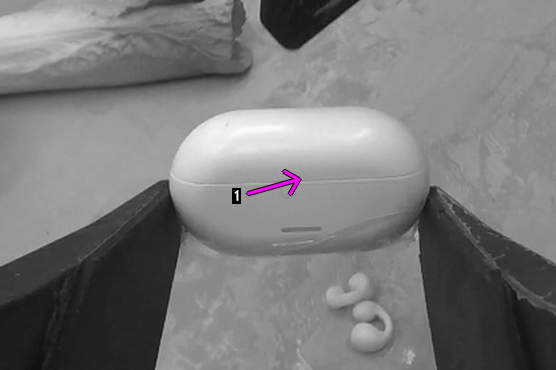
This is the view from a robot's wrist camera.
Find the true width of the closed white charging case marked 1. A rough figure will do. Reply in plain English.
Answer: Approximately 4 centimetres.
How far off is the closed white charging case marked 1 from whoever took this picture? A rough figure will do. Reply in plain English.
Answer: 12 centimetres.
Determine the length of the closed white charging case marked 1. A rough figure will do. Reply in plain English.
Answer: I'd say 6 centimetres.
